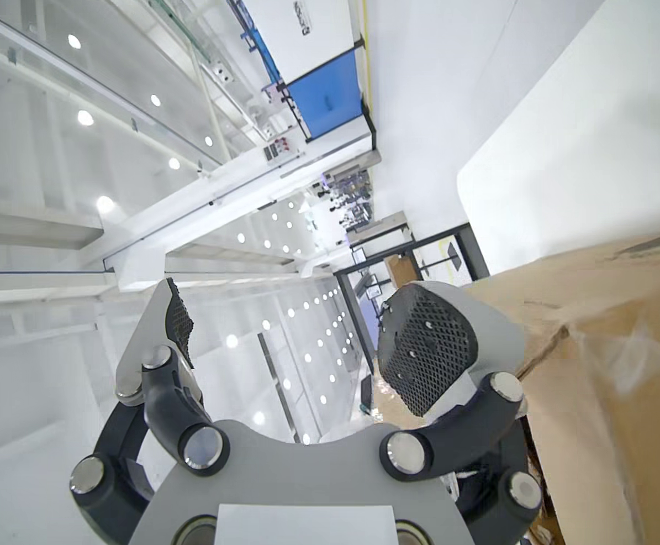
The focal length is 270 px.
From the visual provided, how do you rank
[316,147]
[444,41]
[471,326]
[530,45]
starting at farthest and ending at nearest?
[316,147] > [444,41] > [530,45] > [471,326]

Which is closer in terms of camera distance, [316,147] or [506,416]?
[506,416]

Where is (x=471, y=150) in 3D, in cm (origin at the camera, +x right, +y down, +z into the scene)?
(92.3, -80.5, 171.7)

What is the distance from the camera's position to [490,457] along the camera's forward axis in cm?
7.3

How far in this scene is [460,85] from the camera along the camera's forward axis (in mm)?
1487

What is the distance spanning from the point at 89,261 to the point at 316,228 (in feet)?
14.329

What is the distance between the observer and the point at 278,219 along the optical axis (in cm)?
662.0

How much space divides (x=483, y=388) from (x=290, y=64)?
3781mm

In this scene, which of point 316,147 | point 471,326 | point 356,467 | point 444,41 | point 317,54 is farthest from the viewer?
point 316,147

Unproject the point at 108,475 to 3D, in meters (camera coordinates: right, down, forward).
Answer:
(-0.055, 0.050, 0.058)

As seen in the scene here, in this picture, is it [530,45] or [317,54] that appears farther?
[317,54]

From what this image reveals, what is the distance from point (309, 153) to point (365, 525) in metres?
4.390

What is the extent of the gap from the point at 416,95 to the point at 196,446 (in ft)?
8.802

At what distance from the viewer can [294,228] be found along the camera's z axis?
662.2 cm

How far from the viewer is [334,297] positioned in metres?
7.092

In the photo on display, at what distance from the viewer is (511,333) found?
0.274ft

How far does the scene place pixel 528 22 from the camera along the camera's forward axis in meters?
0.856

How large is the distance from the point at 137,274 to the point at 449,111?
445.9 centimetres

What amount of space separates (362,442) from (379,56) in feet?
10.985

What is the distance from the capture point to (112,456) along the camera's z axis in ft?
0.206

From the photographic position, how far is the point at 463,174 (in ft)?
1.535

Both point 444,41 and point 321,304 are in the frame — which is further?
point 321,304

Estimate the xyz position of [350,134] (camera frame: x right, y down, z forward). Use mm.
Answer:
(279, -2133, 4026)
